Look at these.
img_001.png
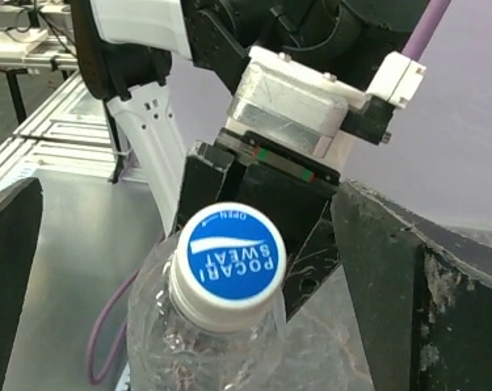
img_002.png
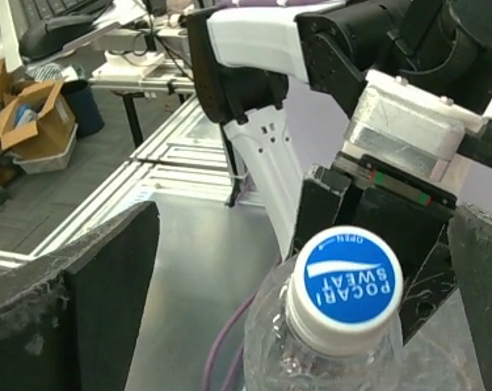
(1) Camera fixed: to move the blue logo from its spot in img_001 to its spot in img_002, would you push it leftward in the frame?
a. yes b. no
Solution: b
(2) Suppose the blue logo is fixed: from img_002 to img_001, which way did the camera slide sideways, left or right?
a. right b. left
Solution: a
